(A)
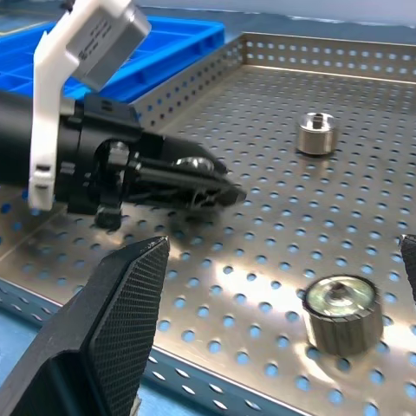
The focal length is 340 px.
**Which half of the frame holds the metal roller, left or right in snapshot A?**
right

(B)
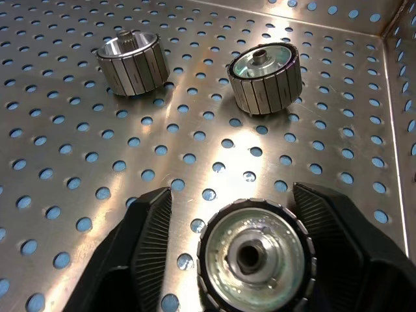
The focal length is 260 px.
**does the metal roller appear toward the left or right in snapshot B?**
left

